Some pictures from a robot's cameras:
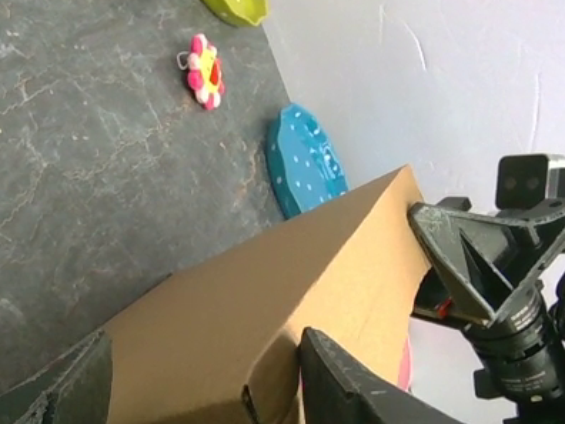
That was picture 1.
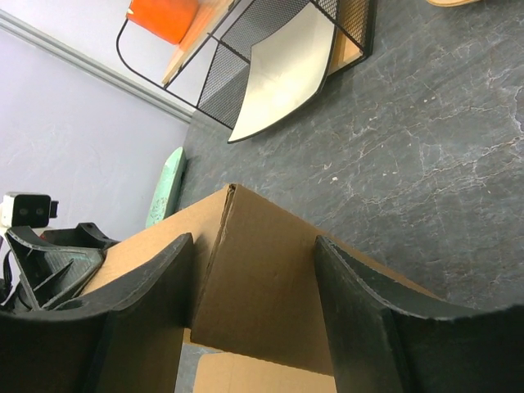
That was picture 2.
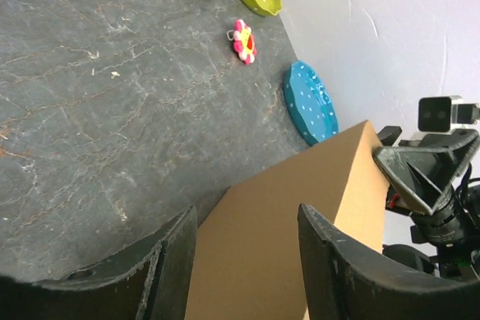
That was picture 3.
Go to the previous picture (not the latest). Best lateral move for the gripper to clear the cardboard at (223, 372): right.
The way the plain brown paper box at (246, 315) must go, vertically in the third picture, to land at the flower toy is up.
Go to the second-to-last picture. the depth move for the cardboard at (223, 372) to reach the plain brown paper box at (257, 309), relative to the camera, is closer
